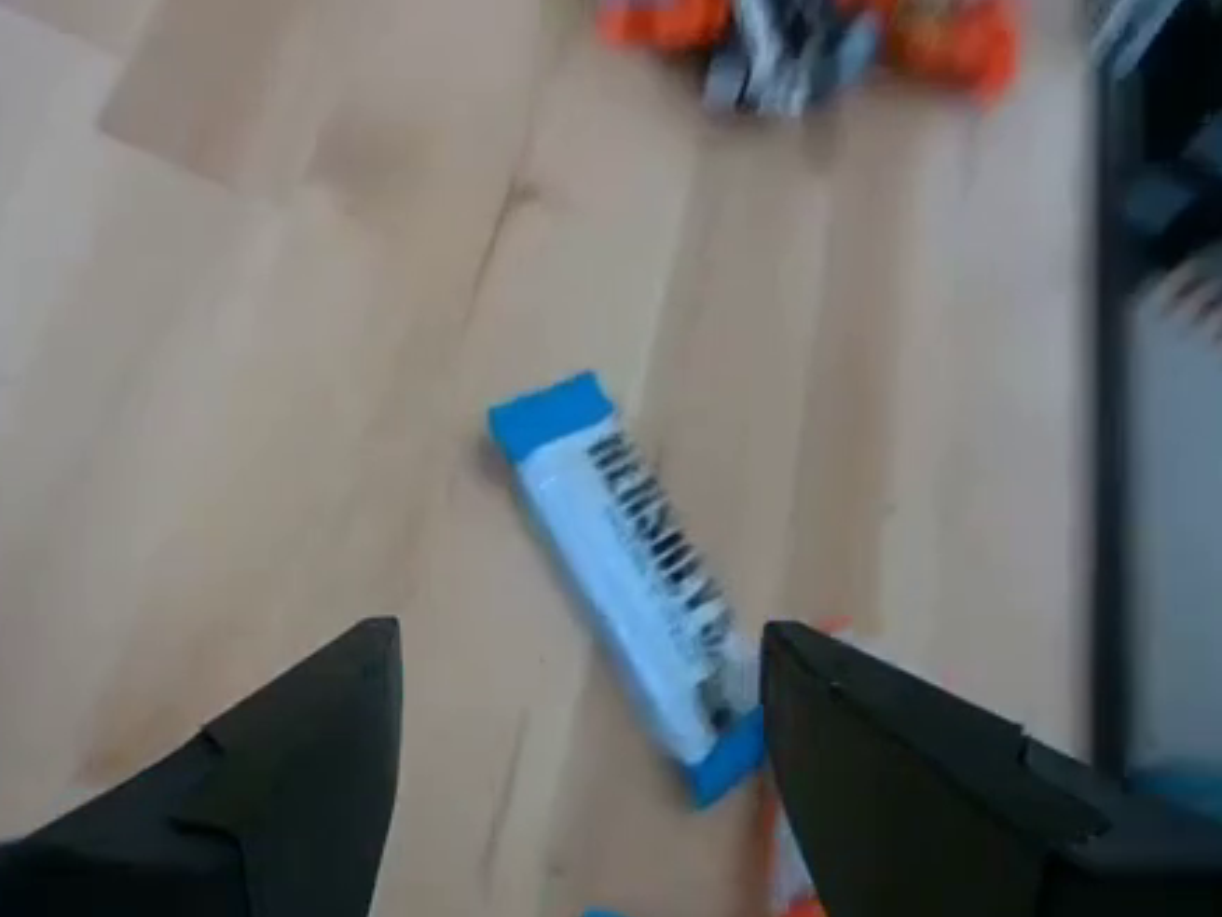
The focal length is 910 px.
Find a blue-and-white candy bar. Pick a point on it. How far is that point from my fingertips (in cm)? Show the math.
Where the fingertips would meet: at (586, 659), depth ≈ 11.0 cm
Blue-and-white candy bar: at (627, 582), depth ≈ 18.8 cm
Forward = object depth - fingertip depth = 18.8 - 11.0 = 7.8 cm
Right of the fingertips ≈ 1.6 cm
Down from the fingertips ≈ -0.2 cm
Distance = sqrt(forward^2 + right^2 + down^2) = sqrt(7.8^2 + 1.6^2 + (-0.2)^2) = 8.0 cm
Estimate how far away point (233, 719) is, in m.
0.078
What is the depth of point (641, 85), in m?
0.242
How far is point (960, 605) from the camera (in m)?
0.231
